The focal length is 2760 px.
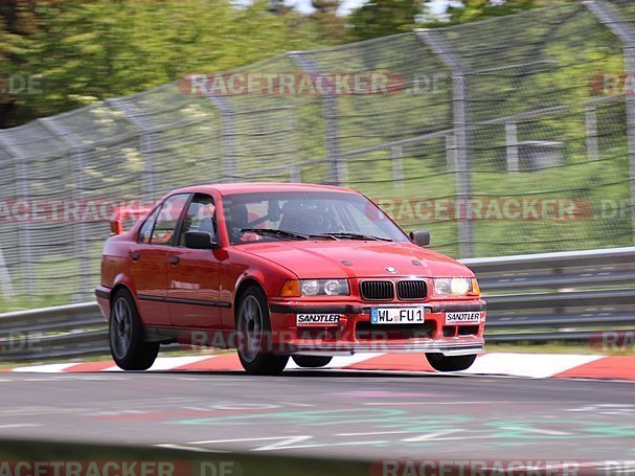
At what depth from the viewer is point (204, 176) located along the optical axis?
1234 inches

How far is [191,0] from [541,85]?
3688 centimetres

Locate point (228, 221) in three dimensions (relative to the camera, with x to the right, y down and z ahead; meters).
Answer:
(-0.68, -0.13, 21.19)

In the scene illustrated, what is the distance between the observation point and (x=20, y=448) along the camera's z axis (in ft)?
17.0

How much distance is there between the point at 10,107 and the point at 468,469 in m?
60.3

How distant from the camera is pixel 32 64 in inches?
2320

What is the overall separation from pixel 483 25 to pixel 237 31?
37.4 meters

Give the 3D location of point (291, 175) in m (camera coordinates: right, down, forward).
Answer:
(-0.28, -0.67, 29.47)

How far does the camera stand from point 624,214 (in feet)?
78.2

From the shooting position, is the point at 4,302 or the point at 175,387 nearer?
the point at 175,387

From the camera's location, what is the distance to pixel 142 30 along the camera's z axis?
187 ft

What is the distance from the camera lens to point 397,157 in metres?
26.8

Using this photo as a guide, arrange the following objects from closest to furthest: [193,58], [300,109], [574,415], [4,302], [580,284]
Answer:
[574,415] → [580,284] → [300,109] → [4,302] → [193,58]

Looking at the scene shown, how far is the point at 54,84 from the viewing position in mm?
57484

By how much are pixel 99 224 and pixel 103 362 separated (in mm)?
5872

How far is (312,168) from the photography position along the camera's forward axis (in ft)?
94.3

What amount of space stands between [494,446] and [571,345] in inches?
613

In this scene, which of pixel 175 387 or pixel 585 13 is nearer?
pixel 175 387

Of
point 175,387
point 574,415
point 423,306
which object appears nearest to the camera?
point 574,415

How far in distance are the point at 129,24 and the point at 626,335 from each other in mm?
34323

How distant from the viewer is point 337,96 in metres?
27.3

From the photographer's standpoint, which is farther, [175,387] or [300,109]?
[300,109]

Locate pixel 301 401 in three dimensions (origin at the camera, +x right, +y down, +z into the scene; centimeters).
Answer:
(-7, 76, 1283)
